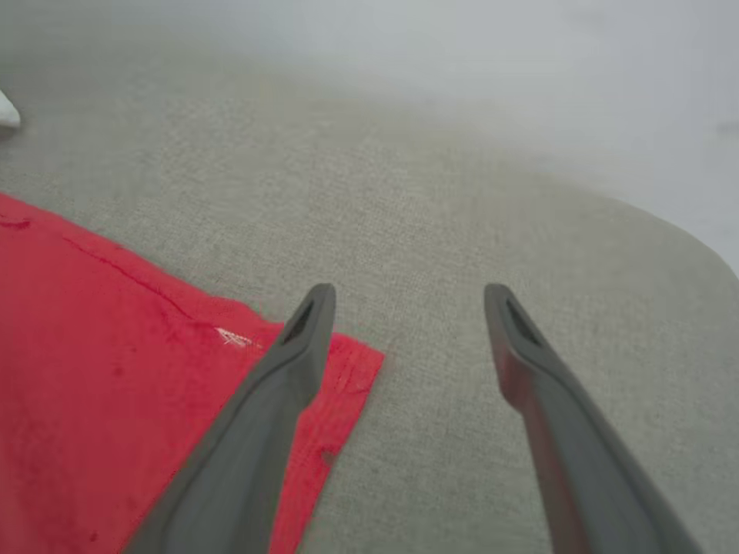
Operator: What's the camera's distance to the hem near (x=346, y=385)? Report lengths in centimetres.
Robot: 20.2 cm
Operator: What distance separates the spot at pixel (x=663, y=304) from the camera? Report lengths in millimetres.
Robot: 266 mm
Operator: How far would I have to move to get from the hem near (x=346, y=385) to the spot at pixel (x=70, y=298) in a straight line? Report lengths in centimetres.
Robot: 15.5 cm
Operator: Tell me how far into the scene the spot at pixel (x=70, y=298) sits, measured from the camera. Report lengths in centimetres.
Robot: 21.2 cm
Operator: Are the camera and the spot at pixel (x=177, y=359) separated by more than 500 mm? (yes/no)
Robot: no
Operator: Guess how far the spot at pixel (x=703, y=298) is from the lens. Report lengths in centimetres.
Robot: 27.8 cm
